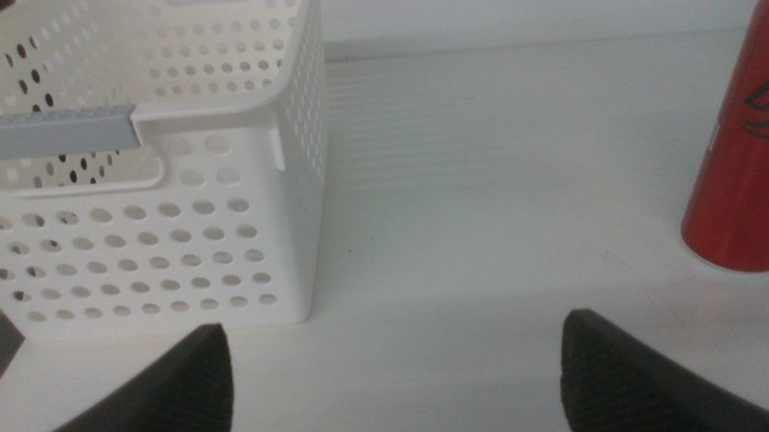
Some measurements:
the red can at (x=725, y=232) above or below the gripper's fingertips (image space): Above
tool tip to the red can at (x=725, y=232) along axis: 17.1 cm
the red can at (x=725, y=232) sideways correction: Right 17.9 cm
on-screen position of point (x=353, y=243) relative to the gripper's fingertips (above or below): Above
